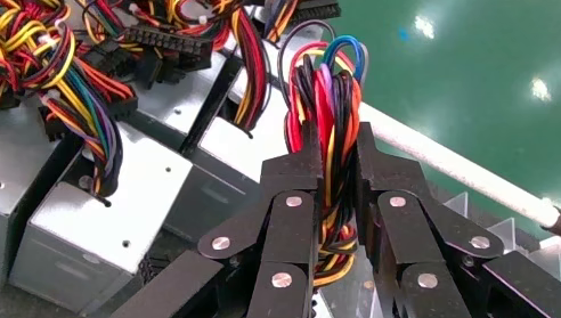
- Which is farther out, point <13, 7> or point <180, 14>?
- point <180, 14>
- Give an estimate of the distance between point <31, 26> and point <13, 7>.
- 1.4 centimetres
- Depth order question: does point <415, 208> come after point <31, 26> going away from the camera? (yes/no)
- no
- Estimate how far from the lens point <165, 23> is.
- 30.6 centimetres
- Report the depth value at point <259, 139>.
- 34.6 centimetres
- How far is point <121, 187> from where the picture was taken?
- 29.0 centimetres
